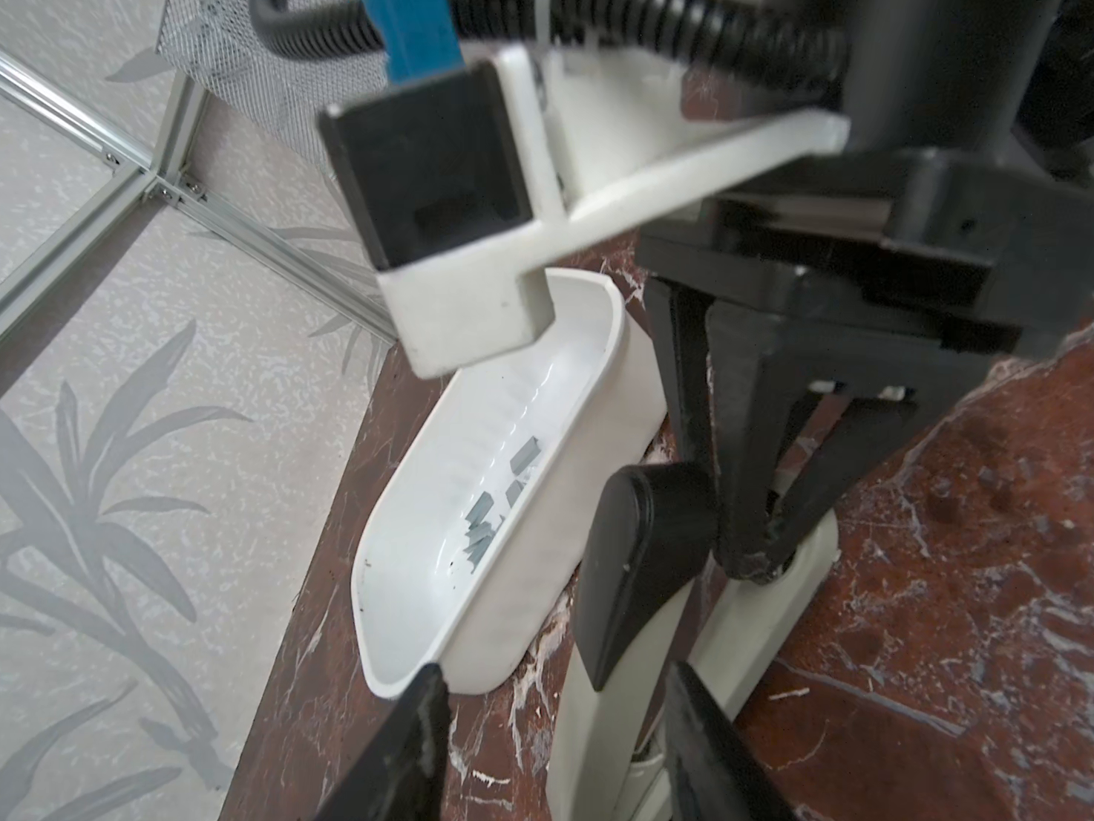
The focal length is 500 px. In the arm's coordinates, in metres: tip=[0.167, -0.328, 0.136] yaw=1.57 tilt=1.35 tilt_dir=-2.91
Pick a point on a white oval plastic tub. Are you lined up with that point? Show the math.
White oval plastic tub: pixel (505, 401)
Spot straight below the gripper: (844, 786)
Gap right in the picture ≈ -0.149 m
Gap up in the picture ≈ 0.249 m
Picture right, in the arm's axes = (cos(yaw), sin(yaw)) = (cos(1.57), sin(1.57)) = (0.001, 1.000)
Picture up, in the arm's axes = (-sin(yaw), cos(yaw)) = (-1.000, 0.001)
Move = gap right * picture right + gap up * picture up = -0.149 * (0.001, 1.000) + 0.249 * (-1.000, 0.001) = (-0.249, -0.149) m
Goal = tip + move = (0.167, -0.328) + (-0.249, -0.149) = (-0.082, -0.477) m
Length of the move = sqrt((-0.249)^2 + (-0.149)^2) = 0.290 m
Lined up (within 0.02 m)? 0.290 >= 0.02, so no
